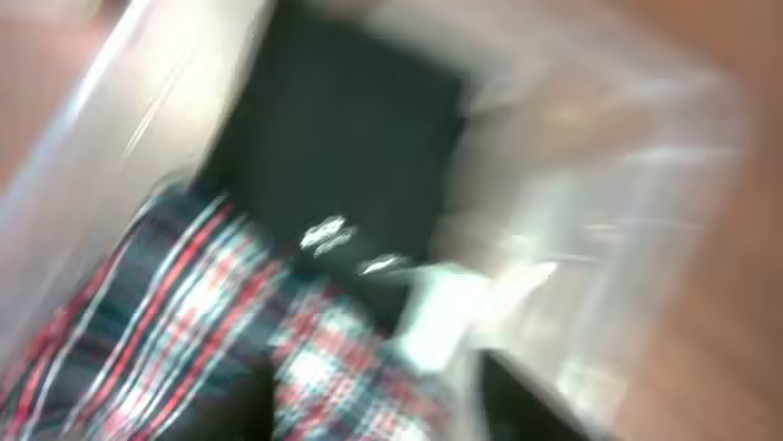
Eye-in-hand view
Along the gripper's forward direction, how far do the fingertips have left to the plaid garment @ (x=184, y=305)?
12.4 cm
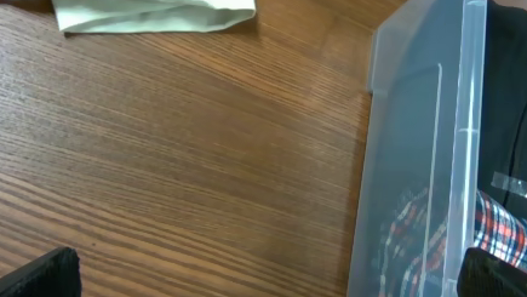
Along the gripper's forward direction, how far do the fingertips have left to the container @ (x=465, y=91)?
13.5 cm
